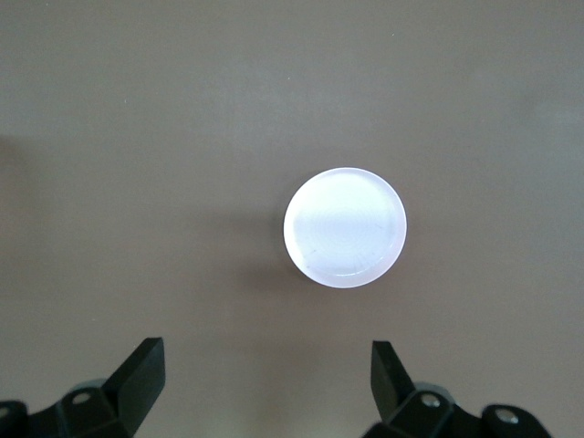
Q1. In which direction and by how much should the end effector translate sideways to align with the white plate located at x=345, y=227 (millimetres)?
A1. 94 millimetres to the right

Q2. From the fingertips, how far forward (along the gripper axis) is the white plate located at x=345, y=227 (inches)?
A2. 15.2 inches

